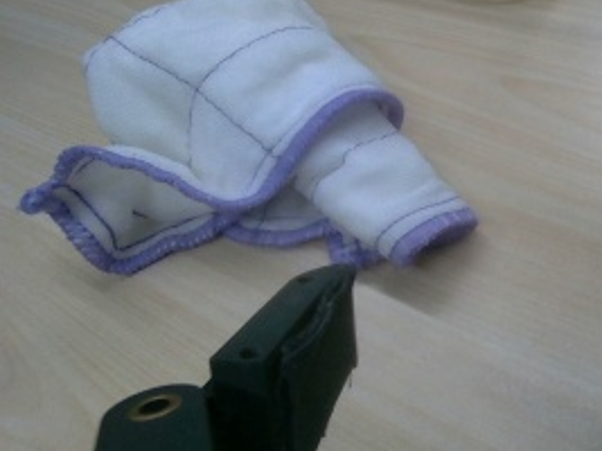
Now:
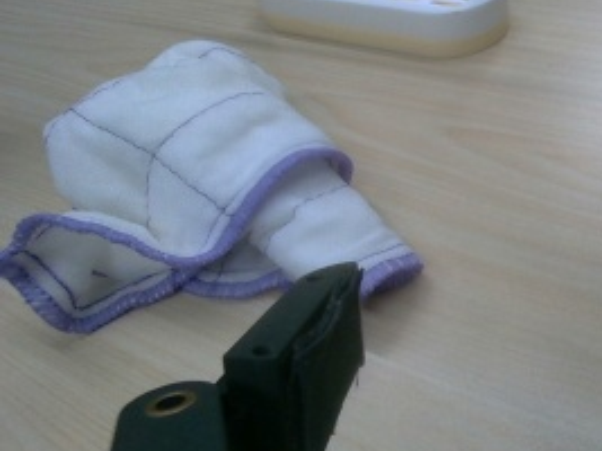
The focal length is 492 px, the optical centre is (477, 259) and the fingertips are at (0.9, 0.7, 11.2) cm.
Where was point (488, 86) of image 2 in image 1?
[548, 34]
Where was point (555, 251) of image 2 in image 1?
out of view
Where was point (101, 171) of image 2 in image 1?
[142, 104]
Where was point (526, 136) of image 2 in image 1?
[588, 89]
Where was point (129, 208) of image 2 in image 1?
[171, 145]
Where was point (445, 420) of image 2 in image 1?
[499, 387]
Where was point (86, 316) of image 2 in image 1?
[127, 258]
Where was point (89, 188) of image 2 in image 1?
[129, 121]
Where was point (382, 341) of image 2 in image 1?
[432, 300]
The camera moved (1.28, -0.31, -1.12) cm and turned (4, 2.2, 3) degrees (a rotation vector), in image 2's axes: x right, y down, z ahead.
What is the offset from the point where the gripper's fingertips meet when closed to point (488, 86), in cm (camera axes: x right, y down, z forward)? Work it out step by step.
Same point in image 1: (548, 34)
Lens distortion: small
Corrected for the turn = (548, 34) rotated by (-4, -2.2, -3) degrees = (516, 72)
Parallax in x = 516 - 488 = 28 px
Pixels from centre = 516 - 477 = 39 px
Depth = (focal length × move right - pixels from centre × move ahead) / parallax = (492 × 1.28 - 39 × (-1.12)) / 28 = (629.76 - (-43.68)) / 28 = 673.44 / 28 = 24.1 cm
Right of the camera = (x - centre x) × depth / focal length = (488 - 477) × 24.1 / 492 = 0.5 cm
Down from the camera = (y - centre y) × depth / focal length = (86 - 259) × 24.1 / 492 = -8.5 cm
From the fingertips = (right, down, depth) - fingertips = (0.5, -8.5, 24.1) - (0.9, 0.7, 11.2) = (-0.4, -9.2, 12.9) cm
If I closed now, would that point be between the fingertips? no
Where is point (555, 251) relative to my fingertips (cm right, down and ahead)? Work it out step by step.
Same point in image 1: out of view, so can't triangulate
Depth ≈ 18.2 cm
Right of the camera = (x - centre x) × depth / focal length = (555 - 477) × 18.2 / 492 = 2.9 cm
Down from the camera = (y - centre y) × depth / focal length = (251 - 259) × 18.2 / 492 = -0.3 cm
From the fingertips = (right, down, depth) - fingertips = (2.9, -0.3, 18.2) - (0.9, 0.7, 11.2) = (2.0, -1.0, 7.0) cm
If I closed now, would that point be between the fingertips? no
